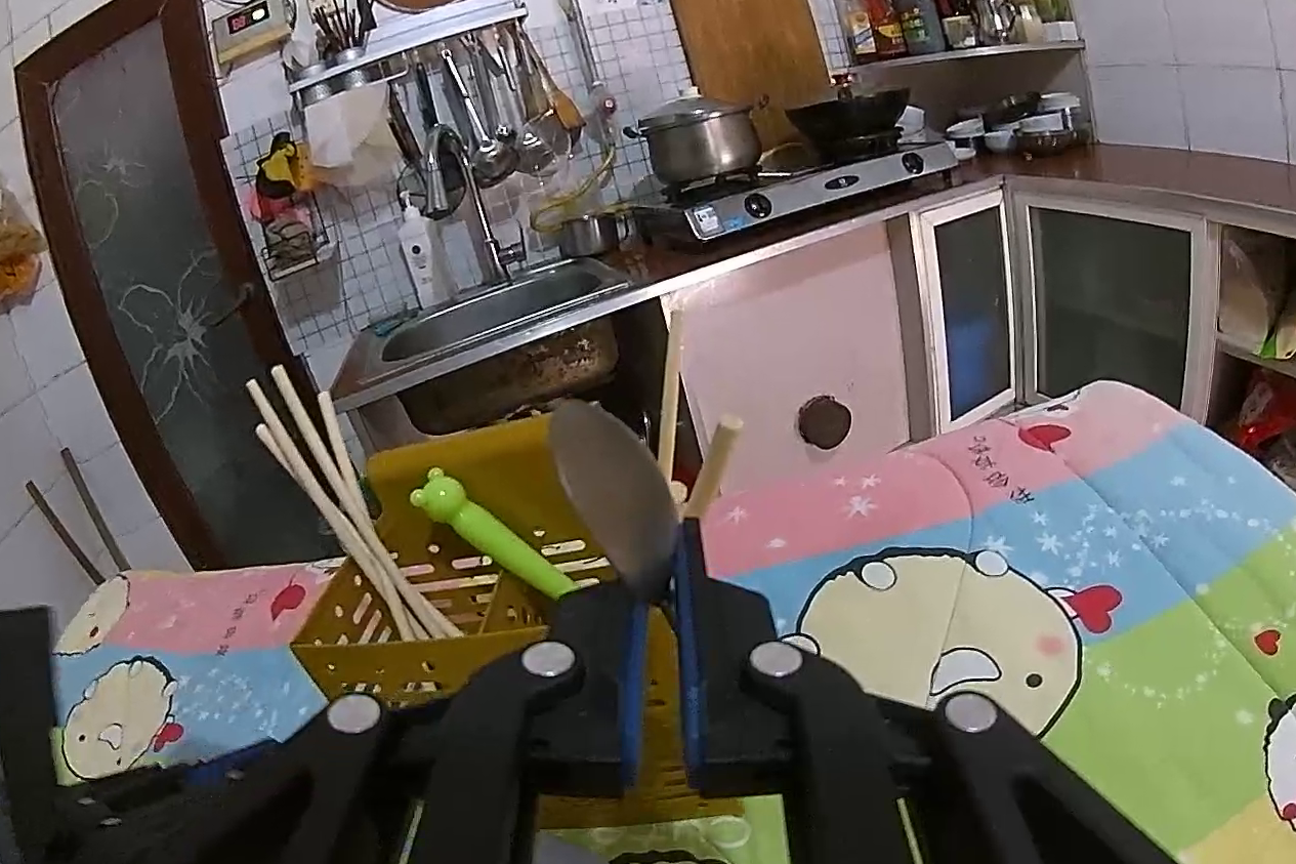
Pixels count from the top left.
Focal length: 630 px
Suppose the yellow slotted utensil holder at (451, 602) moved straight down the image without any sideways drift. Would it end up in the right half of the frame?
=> No.
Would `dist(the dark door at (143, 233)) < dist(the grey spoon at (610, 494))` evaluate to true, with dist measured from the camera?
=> No.
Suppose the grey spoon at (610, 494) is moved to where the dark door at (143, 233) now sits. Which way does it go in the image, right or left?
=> Left.
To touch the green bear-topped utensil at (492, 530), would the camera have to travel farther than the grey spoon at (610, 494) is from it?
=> Yes.
